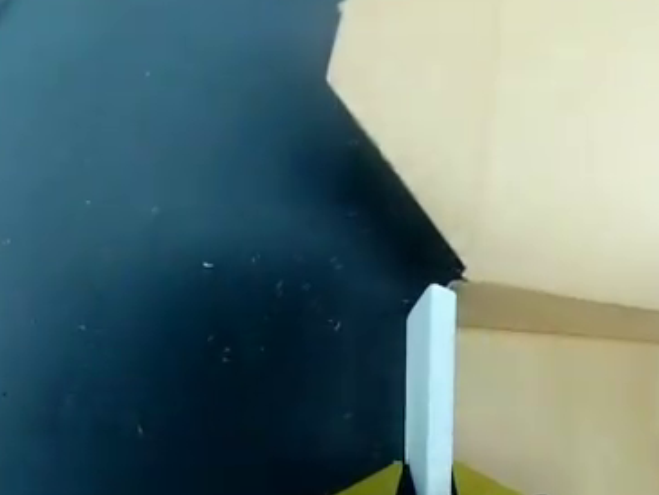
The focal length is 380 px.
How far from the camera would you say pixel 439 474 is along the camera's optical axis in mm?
73

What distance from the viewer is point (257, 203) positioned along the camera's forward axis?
0.419 feet

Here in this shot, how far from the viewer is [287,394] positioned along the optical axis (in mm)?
105

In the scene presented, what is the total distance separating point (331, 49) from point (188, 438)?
16.0 centimetres

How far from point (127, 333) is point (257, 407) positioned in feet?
0.17

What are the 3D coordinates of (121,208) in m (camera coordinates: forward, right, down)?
(0.127, -0.078, -0.018)

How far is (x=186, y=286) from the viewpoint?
116 mm

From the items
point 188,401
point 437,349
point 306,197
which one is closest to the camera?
point 437,349

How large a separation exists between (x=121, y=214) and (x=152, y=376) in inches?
2.33

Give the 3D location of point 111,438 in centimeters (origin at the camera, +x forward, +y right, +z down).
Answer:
(9.8, -7.6, 5.4)

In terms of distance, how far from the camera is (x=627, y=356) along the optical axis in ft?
0.37

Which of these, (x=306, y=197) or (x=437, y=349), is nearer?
(x=437, y=349)

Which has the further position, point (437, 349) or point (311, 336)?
point (311, 336)

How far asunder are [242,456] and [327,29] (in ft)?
0.58

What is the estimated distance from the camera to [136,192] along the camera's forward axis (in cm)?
12.9

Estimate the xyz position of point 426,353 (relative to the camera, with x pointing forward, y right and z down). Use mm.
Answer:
(86, 23, 25)

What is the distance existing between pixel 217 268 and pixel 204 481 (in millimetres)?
66

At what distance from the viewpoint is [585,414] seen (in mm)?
102

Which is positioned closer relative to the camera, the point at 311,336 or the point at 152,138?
the point at 311,336

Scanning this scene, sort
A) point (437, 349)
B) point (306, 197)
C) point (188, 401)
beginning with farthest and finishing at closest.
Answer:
point (306, 197)
point (188, 401)
point (437, 349)

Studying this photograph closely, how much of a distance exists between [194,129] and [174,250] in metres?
0.05

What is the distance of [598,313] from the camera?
90 millimetres

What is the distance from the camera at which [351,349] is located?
4.35 inches
